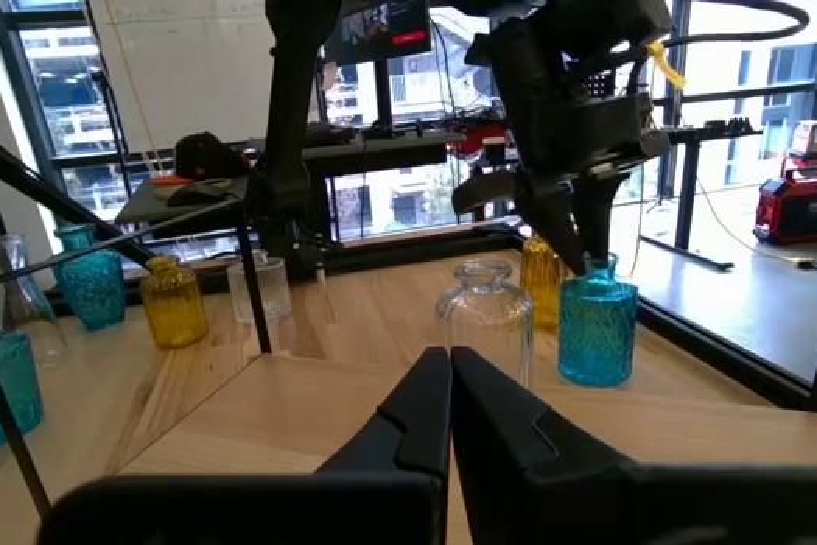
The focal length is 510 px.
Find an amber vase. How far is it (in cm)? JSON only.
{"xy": [171, 296], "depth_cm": 56.3}
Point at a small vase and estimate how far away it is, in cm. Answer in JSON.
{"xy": [89, 274], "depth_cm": 61.6}
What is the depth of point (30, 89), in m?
2.960
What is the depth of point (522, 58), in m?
0.388
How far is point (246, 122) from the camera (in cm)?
316.4
